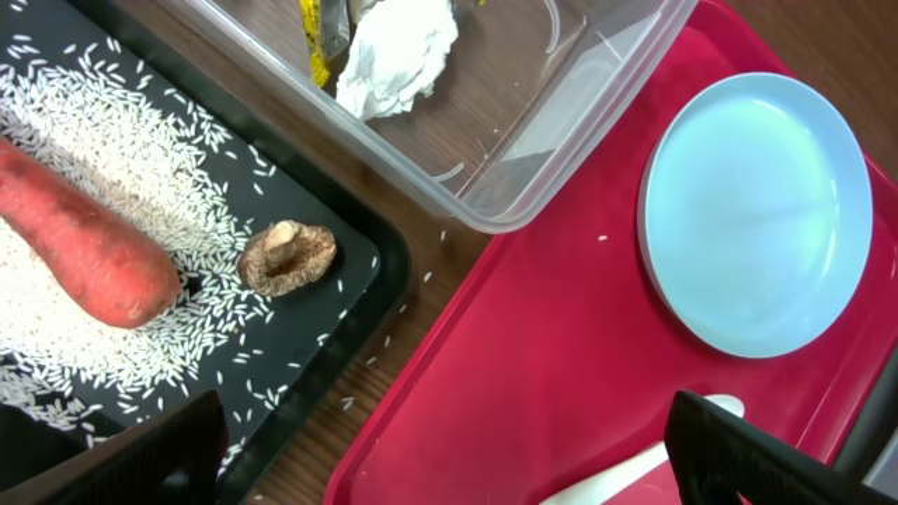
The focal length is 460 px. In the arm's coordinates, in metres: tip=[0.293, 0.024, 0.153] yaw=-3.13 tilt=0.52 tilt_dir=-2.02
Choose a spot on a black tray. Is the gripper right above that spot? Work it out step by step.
Black tray: pixel (313, 201)
Going straight down, the gripper lands at: (376, 316)
Gap right in the picture ≈ -0.033 m
Gap up in the picture ≈ 0.061 m
Picture right, in the arm's axes = (cos(yaw), sin(yaw)) = (cos(-3.13), sin(-3.13)) = (-1.000, -0.012)
Picture up, in the arm's axes = (-sin(yaw), cos(yaw)) = (0.012, -1.000)
Move = gap right × picture right + gap up × picture up = -0.033 × (-1.000, -0.012) + 0.061 × (0.012, -1.000) = (0.034, -0.061) m
New position = tip + move = (0.293, 0.024) + (0.034, -0.061) = (0.327, -0.037) m
Length of the move = √(0.034² + (-0.061)²) = 0.070 m
Lined up (within 0.02 m)? 0.070 ≥ 0.02, so no
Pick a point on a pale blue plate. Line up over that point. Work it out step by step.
Pale blue plate: pixel (755, 202)
Going straight down, the gripper lands at: (376, 316)
Gap right in the picture ≈ 0.261 m
Gap up in the picture ≈ 0.072 m
Picture right, in the arm's axes = (cos(yaw), sin(yaw)) = (cos(-3.13), sin(-3.13)) = (-1.000, -0.012)
Picture up, in the arm's axes = (-sin(yaw), cos(yaw)) = (0.012, -1.000)
Move = gap right × picture right + gap up × picture up = 0.261 × (-1.000, -0.012) + 0.072 × (0.012, -1.000) = (-0.260, -0.075) m
New position = tip + move = (0.293, 0.024) + (-0.260, -0.075) = (0.033, -0.051) m
Length of the move = √((-0.260)² + (-0.075)²) = 0.271 m
Lined up before moving (within 0.02 m)? 0.271 ≥ 0.02, so no
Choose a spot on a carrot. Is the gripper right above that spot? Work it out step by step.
Carrot: pixel (114, 271)
Going straight down, the gripper lands at: (376, 316)
Gap right in the picture ≈ -0.112 m
Gap up in the picture ≈ 0.025 m
Picture right, in the arm's axes = (cos(yaw), sin(yaw)) = (cos(-3.13), sin(-3.13)) = (-1.000, -0.012)
Picture up, in the arm's axes = (-sin(yaw), cos(yaw)) = (0.012, -1.000)
Move = gap right × picture right + gap up × picture up = -0.112 × (-1.000, -0.012) + 0.025 × (0.012, -1.000) = (0.112, -0.024) m
New position = tip + move = (0.293, 0.024) + (0.112, -0.024) = (0.405, 0.000) m
Length of the move = √(0.112² + (-0.024)²) = 0.115 m
Lined up (within 0.02 m)? 0.115 ≥ 0.02, so no
